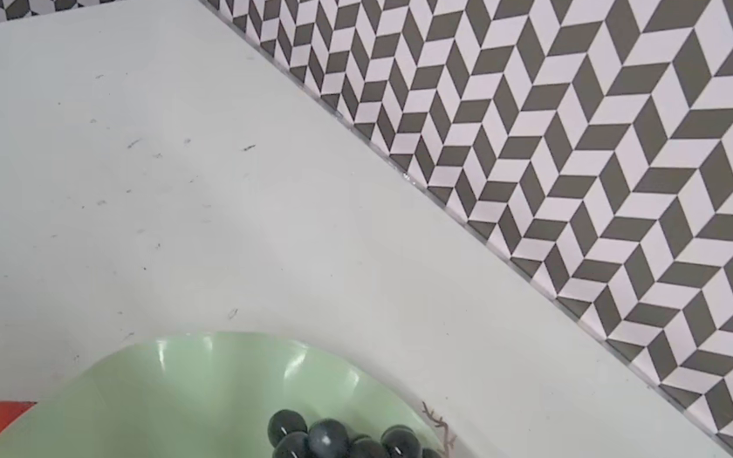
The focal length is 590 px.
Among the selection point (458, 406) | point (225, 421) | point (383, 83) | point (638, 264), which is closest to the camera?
point (225, 421)

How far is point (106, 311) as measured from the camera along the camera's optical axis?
1.116 feet

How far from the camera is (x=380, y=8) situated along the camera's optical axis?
52.3 centimetres

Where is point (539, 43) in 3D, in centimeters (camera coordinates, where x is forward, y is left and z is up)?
(44.6, -11.2, 11.3)

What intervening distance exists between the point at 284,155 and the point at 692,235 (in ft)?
0.991

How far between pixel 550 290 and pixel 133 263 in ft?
1.050

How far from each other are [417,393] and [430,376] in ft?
0.058

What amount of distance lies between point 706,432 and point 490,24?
30.8 cm

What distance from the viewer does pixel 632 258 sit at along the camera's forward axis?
17.55 inches

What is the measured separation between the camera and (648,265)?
1.440 ft

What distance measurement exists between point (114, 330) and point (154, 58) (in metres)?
0.324

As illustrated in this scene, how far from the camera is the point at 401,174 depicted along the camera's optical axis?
1.821 ft

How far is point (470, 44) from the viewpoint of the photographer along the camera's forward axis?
1.571 ft

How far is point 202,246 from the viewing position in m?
0.406

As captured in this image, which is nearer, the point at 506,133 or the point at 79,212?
the point at 79,212

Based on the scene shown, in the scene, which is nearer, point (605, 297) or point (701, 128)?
point (701, 128)

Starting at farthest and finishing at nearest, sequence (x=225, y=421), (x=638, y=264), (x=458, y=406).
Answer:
(x=638, y=264), (x=458, y=406), (x=225, y=421)

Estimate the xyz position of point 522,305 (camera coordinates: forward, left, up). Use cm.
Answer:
(47.0, -11.5, -5.8)

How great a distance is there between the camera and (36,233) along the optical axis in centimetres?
36.4

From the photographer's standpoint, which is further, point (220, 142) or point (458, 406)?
point (220, 142)

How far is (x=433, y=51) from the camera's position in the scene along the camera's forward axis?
19.71 inches

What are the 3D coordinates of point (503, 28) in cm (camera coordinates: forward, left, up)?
(46.0, -9.2, 12.7)

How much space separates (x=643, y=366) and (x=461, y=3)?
282 millimetres
